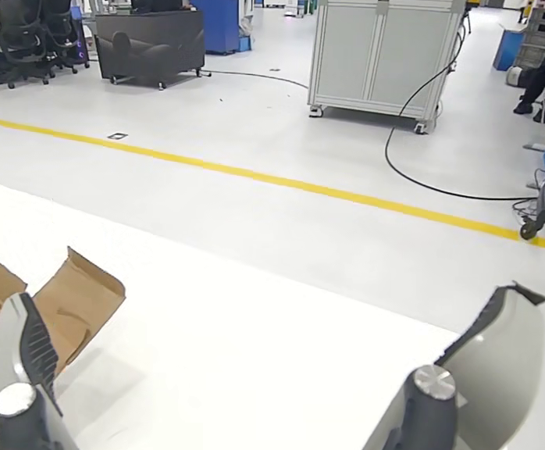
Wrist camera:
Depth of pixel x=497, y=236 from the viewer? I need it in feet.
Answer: 6.2
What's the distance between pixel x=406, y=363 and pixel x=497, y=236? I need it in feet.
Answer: 5.6
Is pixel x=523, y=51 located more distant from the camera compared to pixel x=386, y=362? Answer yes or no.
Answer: yes
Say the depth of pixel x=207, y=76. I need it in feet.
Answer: 14.8
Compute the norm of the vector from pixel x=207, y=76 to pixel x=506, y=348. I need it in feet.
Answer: 15.9
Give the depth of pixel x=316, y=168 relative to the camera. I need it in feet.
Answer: 8.1
